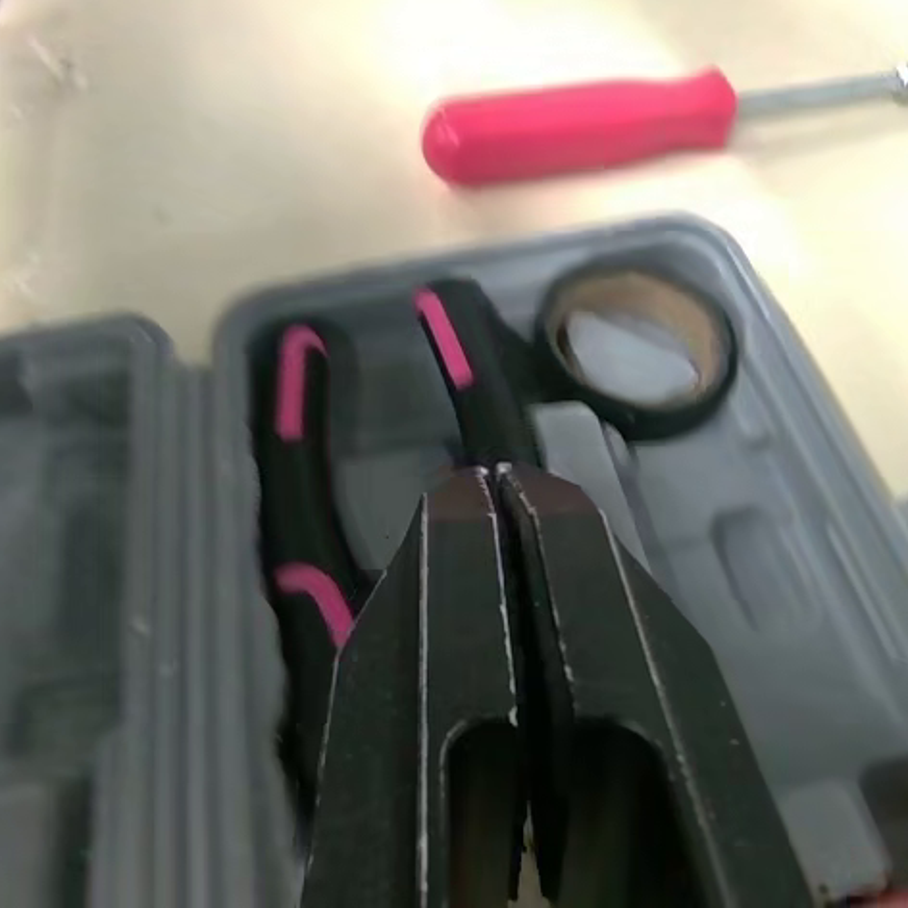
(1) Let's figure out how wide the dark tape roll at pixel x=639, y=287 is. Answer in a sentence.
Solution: The dark tape roll at pixel x=639, y=287 measures 4.4 centimeters across.
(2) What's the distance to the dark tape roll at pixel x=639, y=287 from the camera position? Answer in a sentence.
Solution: The distance from the camera to the dark tape roll at pixel x=639, y=287 is 16.8 centimeters.
